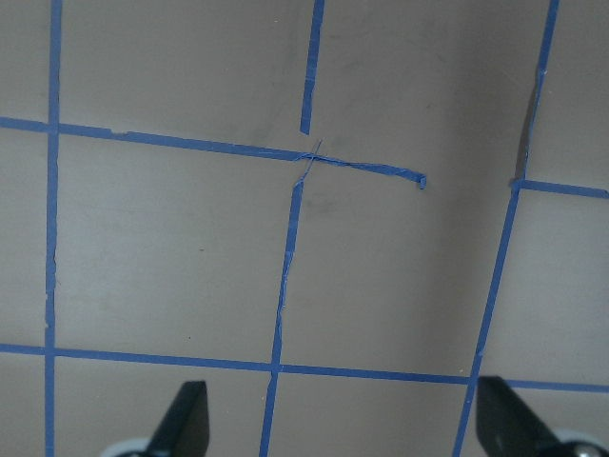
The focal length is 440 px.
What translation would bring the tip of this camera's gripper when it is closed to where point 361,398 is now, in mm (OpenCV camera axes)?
(53, 140, 359)

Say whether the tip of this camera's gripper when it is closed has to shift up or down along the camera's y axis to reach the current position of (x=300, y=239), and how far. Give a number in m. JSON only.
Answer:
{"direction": "up", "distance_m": 0.048}

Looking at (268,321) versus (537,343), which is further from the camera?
(537,343)

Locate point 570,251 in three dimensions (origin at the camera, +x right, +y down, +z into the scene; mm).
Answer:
(302, 25, 502)

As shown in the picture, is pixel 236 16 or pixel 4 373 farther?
pixel 4 373

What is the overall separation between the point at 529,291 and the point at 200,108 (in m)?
0.416

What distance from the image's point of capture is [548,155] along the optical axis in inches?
18.73

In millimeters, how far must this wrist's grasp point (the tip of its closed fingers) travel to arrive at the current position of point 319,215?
318

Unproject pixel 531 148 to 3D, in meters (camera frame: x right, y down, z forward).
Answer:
(0.242, -0.088, 0.472)

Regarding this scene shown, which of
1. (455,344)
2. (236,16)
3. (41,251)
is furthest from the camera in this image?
(455,344)

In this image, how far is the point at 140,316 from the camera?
1.563 feet

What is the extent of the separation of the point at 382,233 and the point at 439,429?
0.260 meters

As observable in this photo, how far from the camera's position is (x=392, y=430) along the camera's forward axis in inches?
20.98

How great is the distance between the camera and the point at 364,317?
0.499 metres

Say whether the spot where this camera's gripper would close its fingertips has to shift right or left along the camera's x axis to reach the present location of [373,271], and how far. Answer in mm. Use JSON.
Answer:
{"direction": "right", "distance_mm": 63}

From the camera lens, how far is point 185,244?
46.4 centimetres

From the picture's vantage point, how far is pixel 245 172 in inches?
17.87

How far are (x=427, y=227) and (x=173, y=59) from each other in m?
0.311

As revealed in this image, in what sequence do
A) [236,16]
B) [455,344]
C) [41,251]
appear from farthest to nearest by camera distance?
[455,344] > [41,251] > [236,16]

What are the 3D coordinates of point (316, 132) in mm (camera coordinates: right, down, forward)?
(11, -99, 451)

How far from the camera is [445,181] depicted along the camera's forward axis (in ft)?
1.551

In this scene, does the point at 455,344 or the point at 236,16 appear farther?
the point at 455,344

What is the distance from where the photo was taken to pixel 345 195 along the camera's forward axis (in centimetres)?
46.7

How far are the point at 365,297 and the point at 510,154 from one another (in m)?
0.219

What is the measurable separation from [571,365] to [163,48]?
581 mm

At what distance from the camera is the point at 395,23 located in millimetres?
435

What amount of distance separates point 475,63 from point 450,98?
0.138 feet
